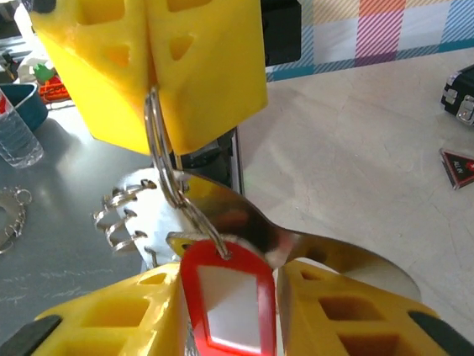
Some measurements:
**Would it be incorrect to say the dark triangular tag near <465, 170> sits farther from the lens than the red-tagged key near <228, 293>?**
no

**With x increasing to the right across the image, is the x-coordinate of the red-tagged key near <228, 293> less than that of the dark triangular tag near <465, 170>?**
yes

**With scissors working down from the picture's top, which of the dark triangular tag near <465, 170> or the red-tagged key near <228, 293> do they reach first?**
the dark triangular tag

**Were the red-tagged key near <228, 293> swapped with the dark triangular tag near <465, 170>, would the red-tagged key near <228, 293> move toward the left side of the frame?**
no

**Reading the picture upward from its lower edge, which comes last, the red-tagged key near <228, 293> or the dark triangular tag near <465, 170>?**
the dark triangular tag

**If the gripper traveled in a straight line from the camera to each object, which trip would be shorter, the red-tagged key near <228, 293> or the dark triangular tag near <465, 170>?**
the red-tagged key

